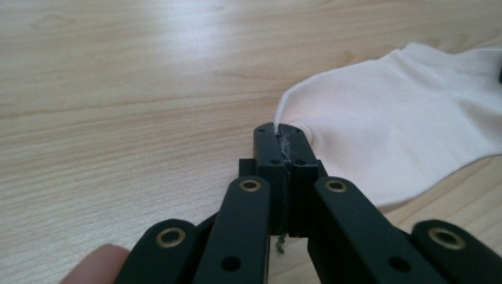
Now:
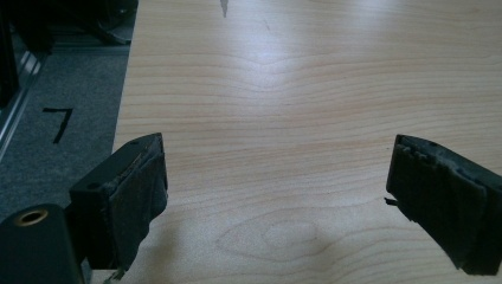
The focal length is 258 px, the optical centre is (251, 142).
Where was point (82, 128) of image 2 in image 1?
out of view
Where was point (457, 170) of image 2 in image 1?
on the gripper
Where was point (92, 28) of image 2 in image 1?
out of view
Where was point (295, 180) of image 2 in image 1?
out of view
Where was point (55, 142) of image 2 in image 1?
out of view
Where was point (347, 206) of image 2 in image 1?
out of view
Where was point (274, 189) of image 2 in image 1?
out of view
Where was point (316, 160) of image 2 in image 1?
out of view
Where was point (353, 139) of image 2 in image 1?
out of view
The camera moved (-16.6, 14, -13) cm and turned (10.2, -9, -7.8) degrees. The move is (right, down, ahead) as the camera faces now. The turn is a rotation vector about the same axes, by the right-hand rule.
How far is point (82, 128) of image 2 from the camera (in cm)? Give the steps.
Same point in image 1: out of view, so can't triangulate
Depth by eye: about 94.5 cm
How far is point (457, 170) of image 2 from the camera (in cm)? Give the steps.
Same point in image 1: it moves with the camera, so can't triangulate
Depth by eye: about 6.8 cm
